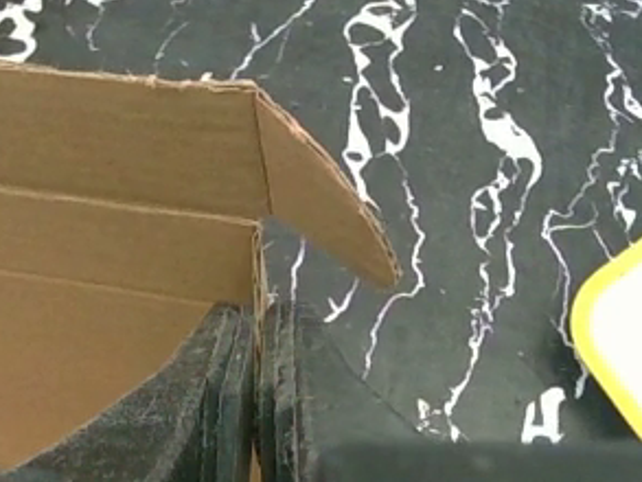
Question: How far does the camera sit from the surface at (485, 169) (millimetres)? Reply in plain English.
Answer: Seen from the camera, the surface at (485, 169) lies at a depth of 346mm.

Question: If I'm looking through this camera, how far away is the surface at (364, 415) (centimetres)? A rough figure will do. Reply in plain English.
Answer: From the lens, the surface at (364, 415) is about 9cm away.

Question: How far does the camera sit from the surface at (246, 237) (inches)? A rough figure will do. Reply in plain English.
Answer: The surface at (246, 237) sits 6in from the camera.

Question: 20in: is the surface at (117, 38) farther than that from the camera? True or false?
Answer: False.

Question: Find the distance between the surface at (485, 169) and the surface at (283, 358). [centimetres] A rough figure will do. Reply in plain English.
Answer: The actual distance between the surface at (485, 169) and the surface at (283, 358) is close to 25cm.

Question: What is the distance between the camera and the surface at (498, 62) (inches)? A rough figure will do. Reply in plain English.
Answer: The surface at (498, 62) sits 15in from the camera.

